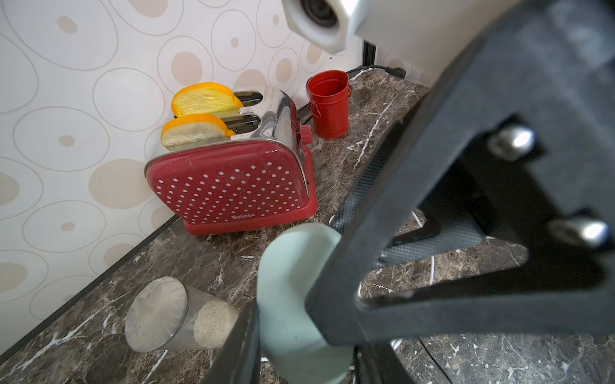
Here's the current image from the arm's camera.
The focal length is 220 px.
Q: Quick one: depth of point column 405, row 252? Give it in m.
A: 0.105 metres
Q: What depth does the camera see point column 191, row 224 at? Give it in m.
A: 0.427 metres
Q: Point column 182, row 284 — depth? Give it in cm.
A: 24.9 centimetres
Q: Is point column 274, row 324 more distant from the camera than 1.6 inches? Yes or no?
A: Yes
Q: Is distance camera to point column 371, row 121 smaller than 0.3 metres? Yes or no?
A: No
